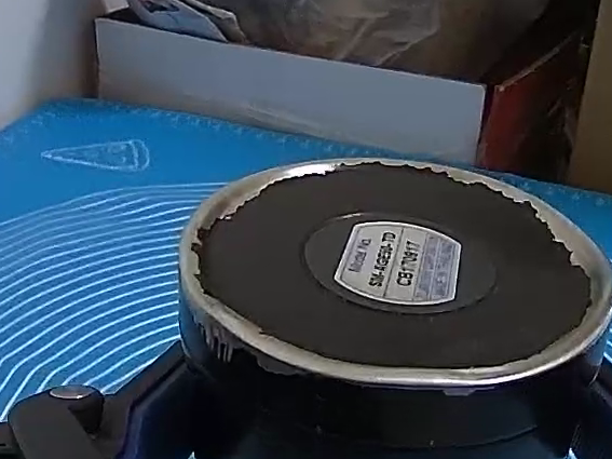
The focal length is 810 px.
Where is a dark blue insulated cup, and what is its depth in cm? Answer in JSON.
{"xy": [390, 386], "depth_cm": 9.2}
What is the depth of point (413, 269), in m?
0.114
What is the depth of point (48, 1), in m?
0.657
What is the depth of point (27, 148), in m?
0.588
